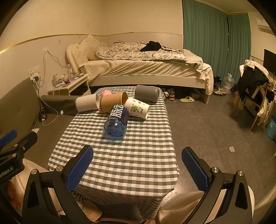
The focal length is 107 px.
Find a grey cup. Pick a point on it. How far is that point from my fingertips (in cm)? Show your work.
Where the fingertips would meet: at (138, 145), depth ~ 12.9 cm
Grey cup: at (146, 94), depth ~ 45.8 cm
Ahead = object depth - fingertip depth = 45.8 - 12.9 = 32.9 cm
Right of the fingertips ~ 3.8 cm
Down from the fingertips ~ -13.1 cm
Total distance = sqrt(ahead**2 + right**2 + down**2) = sqrt(32.9**2 + 3.8**2 + (-13.1)**2) = 35.6 cm
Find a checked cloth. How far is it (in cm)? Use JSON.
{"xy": [124, 163], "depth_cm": 25.3}
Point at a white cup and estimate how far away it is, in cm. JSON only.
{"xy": [87, 103], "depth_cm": 41.2}
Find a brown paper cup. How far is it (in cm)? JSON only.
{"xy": [112, 102], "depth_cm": 37.6}
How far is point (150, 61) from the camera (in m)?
1.212
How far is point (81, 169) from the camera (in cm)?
7.8
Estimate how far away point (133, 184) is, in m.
0.207
